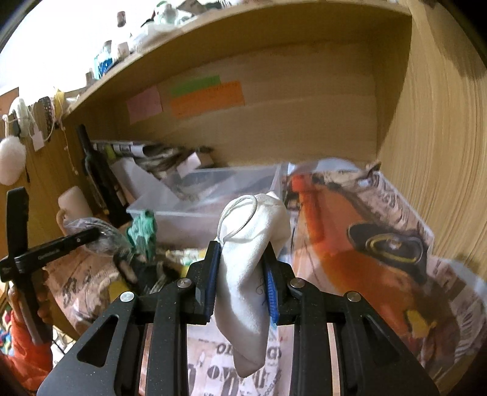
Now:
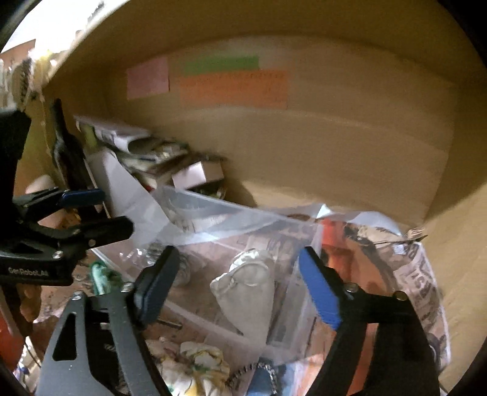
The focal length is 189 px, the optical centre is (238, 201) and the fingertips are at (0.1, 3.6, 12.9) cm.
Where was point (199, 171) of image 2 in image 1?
[195, 159]
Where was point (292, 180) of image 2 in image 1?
[261, 152]
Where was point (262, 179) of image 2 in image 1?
[240, 158]
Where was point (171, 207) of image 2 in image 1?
[179, 190]
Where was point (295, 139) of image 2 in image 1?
[255, 123]
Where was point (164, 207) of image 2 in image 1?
[174, 191]
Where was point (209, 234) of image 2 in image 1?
[210, 199]
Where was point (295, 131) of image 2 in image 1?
[254, 118]
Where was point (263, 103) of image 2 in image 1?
[228, 105]
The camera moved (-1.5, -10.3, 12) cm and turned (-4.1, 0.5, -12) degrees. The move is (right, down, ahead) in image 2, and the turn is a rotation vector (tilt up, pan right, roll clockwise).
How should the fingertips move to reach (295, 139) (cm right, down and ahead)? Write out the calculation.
Match in image 1: (255, 123)
Lens distortion: too large to triangulate
Depth: about 28.8 cm
Right of the camera: about 9.3 cm
Down from the camera: about -10.2 cm
From the fingertips = (right, down, depth) - fingertips = (9.3, -10.2, 28.8) - (0.1, 3.6, 12.9) = (9.2, -13.8, 15.9) cm
If I closed now, would that point be between the fingertips? no
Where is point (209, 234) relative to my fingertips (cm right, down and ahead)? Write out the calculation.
Match in image 1: (210, 199)
Lens distortion: small
Corrected for the turn = (210, 199) rotated by (4.1, -0.5, 12) degrees = (211, 180)
Parallax in y = 180 - 234 = -54 px
Pixels from centre = 180 - 201 = -21 px
Depth = (focal length * move down - pixels from centre * move ahead) / parallax = (189 * (-10.3) - (-21) * 12) / (-54) = (-1946.7 - (-252)) / (-54) = -1694.7 / (-54) = 31.4 cm
Right of the camera = (x - centre x) * depth / focal length = (209 - 238) * 31.4 / 189 = -4.8 cm
Down from the camera = (y - centre y) * depth / focal length = (234 - 201) * 31.4 / 189 = 5.5 cm
From the fingertips = (right, down, depth) - fingertips = (-4.8, 5.5, 31.4) - (0.1, 3.6, 12.9) = (-4.9, 1.9, 18.5) cm
If I closed now, would that point be between the fingertips? no
